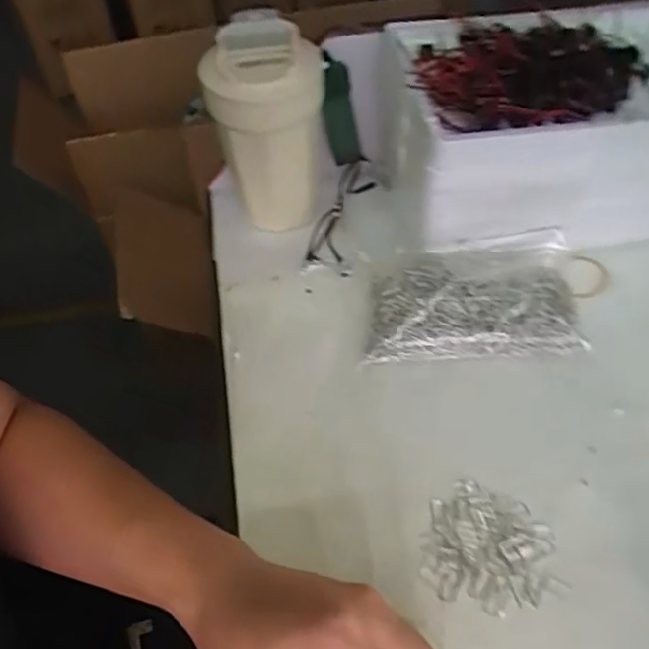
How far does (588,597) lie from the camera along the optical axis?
324 millimetres

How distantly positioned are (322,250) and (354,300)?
0.059 metres

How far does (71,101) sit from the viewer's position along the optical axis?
1101mm

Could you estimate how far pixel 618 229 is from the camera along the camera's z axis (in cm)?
47.3

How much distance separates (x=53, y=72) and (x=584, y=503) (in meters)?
1.169

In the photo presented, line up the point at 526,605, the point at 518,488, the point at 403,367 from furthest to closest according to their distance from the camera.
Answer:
the point at 403,367
the point at 518,488
the point at 526,605

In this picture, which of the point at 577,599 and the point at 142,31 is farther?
the point at 142,31

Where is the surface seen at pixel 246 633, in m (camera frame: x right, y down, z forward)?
(-0.035, 0.139, 0.263)

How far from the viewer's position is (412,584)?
331 millimetres

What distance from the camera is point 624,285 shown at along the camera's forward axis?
1.535 ft

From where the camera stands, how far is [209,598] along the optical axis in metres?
0.277

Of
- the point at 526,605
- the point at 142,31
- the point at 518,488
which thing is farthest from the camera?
the point at 142,31

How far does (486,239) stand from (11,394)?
0.359m

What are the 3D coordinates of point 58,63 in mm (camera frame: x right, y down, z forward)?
(-502, -493, 1108)

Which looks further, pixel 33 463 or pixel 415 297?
pixel 415 297

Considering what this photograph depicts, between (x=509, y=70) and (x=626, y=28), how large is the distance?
151 millimetres

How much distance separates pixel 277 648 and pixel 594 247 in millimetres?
394

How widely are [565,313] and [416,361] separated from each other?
11.0cm

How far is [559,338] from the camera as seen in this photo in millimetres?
415

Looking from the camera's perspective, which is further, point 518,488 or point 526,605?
point 518,488

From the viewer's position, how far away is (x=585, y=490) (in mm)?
359

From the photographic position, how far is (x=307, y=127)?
431mm

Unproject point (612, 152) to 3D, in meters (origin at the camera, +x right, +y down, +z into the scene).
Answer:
(0.191, -0.114, 0.389)
